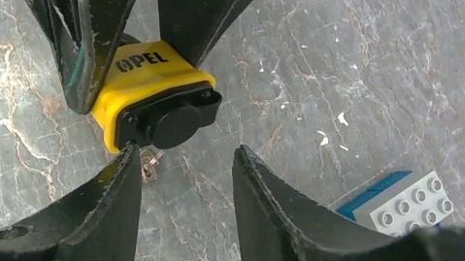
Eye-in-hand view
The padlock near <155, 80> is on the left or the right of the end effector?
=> Left.
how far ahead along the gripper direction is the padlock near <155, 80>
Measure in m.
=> 0.028 meters.
